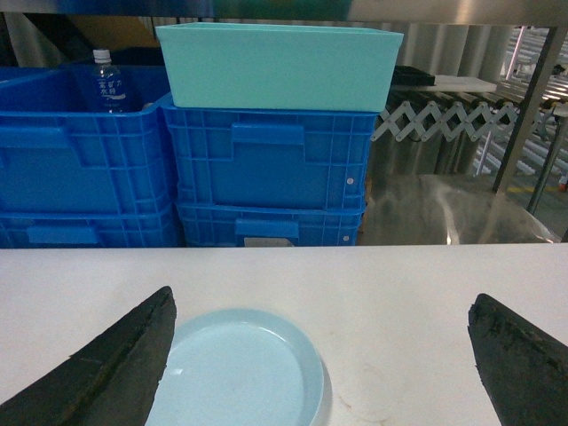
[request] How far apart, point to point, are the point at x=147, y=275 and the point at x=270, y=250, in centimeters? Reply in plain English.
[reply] That's roughly 18.3 cm.
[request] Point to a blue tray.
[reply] x=240, y=367
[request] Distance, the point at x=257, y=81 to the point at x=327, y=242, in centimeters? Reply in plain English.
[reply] The distance is about 28.4 cm.
